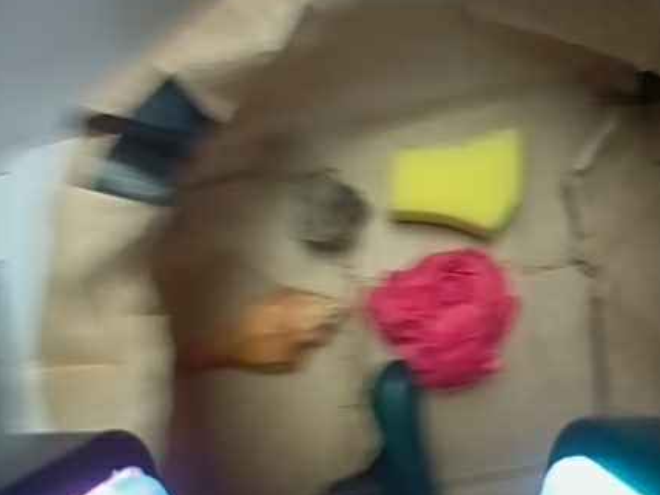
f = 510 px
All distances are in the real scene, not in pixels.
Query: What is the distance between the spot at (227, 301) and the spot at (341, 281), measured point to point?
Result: 5.2 centimeters.
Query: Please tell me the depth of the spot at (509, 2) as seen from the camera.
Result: 17.4 centimeters.
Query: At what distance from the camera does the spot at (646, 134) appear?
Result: 21.9 centimeters.
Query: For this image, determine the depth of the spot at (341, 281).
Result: 22.2 centimeters.
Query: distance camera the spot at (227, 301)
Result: 22.6 centimeters.
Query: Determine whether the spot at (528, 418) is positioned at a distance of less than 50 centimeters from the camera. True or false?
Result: True.
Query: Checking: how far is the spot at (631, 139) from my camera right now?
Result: 22.0 centimeters.
